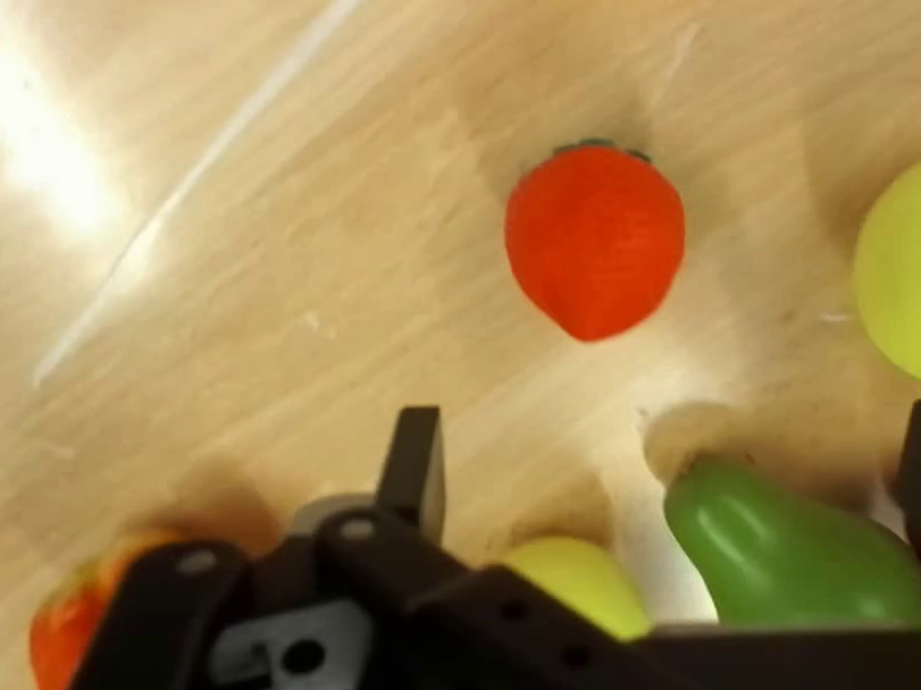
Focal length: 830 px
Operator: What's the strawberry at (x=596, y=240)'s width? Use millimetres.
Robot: 42
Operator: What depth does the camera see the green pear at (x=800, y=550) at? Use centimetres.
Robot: 24
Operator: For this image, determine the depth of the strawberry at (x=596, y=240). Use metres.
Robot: 0.19
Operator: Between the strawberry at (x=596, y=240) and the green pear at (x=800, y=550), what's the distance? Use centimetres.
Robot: 11
